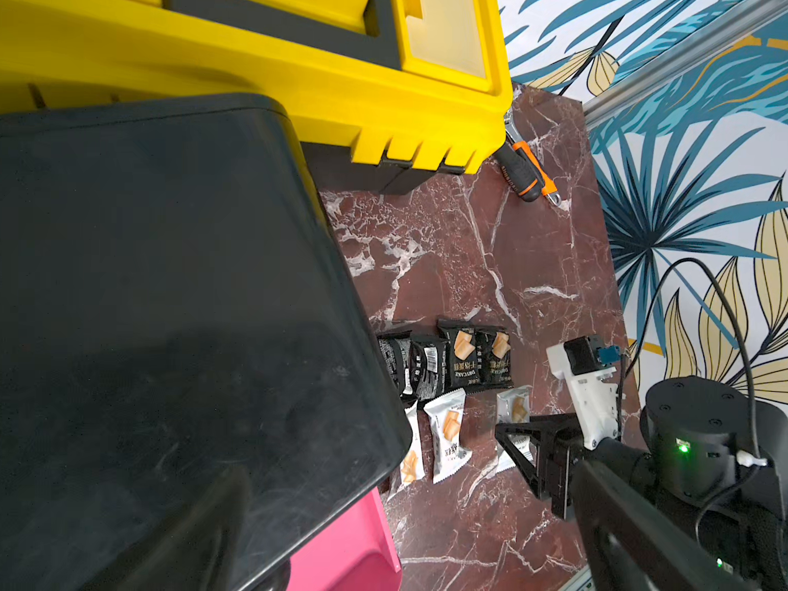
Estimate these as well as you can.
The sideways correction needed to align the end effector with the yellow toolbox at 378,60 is 2 centimeters to the left.
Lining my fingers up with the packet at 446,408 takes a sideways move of 4 centimeters to the right.
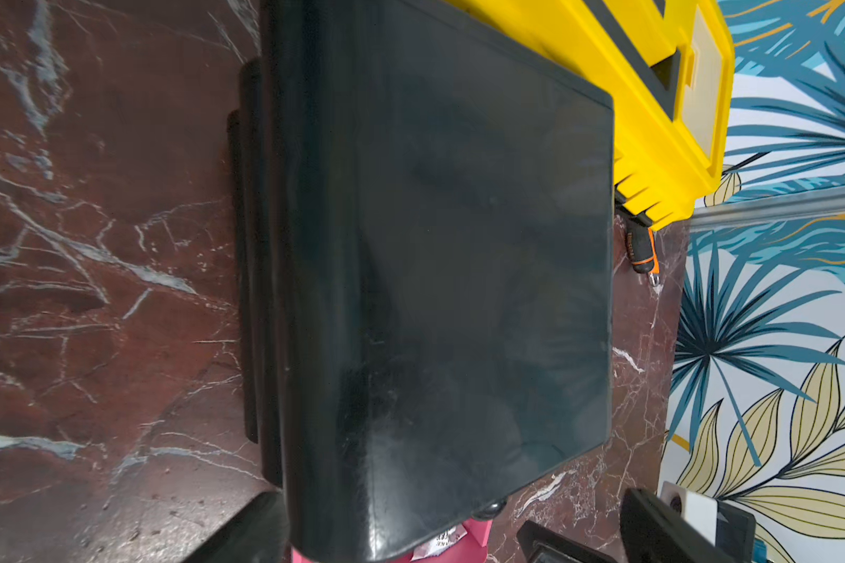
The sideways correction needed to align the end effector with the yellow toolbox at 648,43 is 14 centimeters to the right.
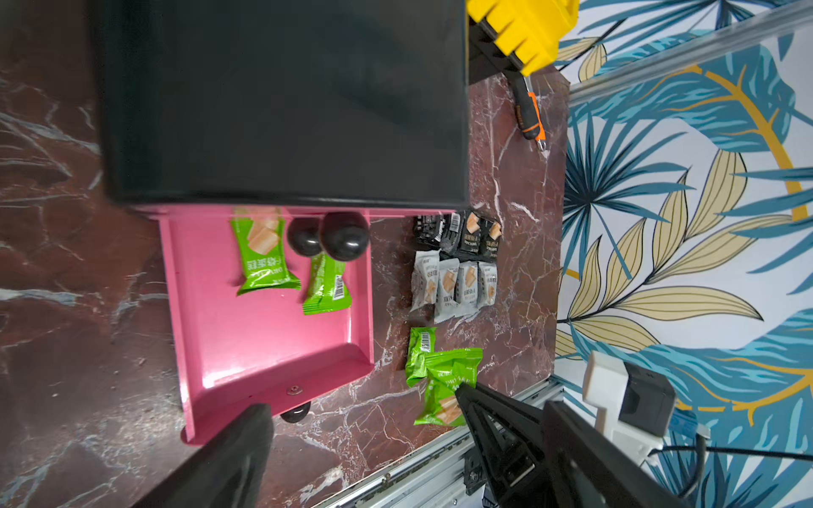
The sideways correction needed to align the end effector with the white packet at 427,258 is 3 centimeters to the right.
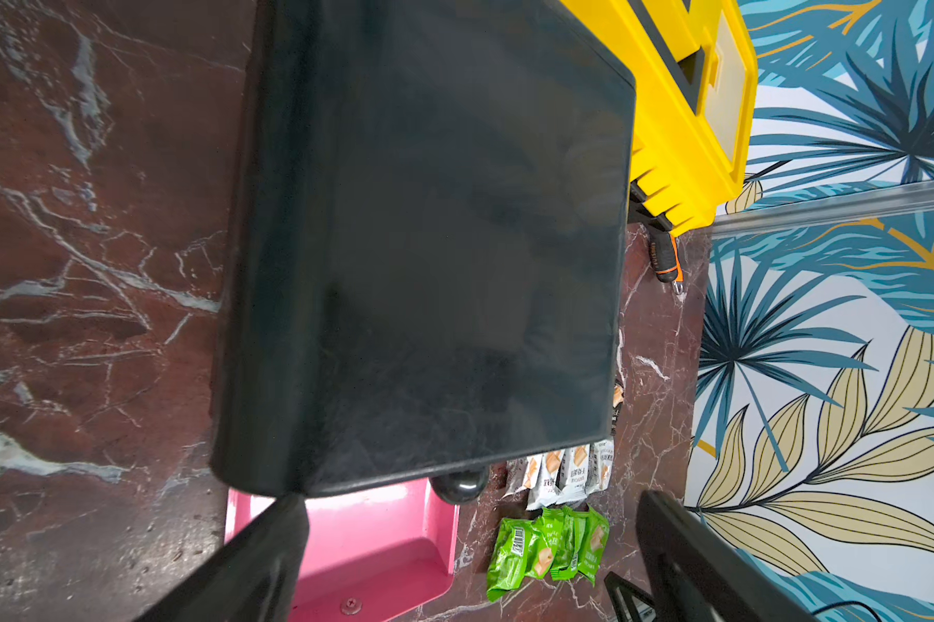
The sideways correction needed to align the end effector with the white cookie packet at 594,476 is 17 centimeters to the right.
